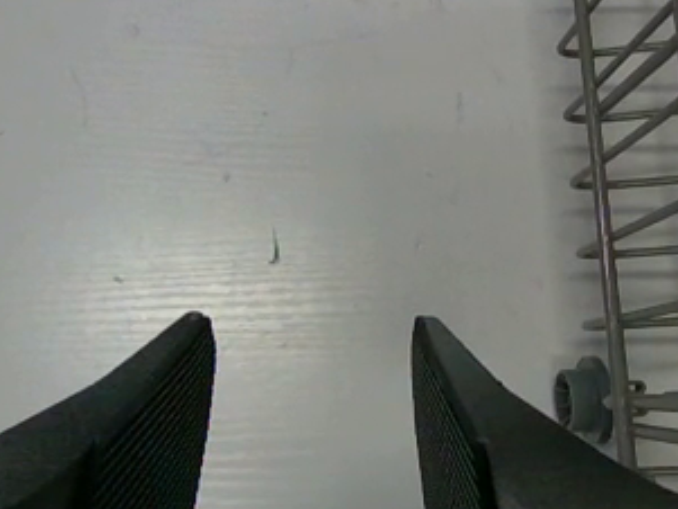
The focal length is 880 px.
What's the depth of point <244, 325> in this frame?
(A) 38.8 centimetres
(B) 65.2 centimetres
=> (A) 38.8 centimetres
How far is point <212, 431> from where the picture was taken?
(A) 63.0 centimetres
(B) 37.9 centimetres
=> (B) 37.9 centimetres
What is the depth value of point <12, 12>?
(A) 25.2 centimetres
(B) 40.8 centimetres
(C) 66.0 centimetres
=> (B) 40.8 centimetres
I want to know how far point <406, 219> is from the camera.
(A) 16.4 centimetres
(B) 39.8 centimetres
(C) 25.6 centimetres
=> (B) 39.8 centimetres
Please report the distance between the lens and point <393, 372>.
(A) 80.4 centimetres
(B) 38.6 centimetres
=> (B) 38.6 centimetres
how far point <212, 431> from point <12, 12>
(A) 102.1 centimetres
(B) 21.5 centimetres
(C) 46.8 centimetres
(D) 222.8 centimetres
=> (B) 21.5 centimetres
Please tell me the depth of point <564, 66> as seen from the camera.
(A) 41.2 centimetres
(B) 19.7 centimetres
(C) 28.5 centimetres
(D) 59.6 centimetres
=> (A) 41.2 centimetres
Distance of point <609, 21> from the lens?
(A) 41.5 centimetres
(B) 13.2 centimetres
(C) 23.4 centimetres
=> (A) 41.5 centimetres
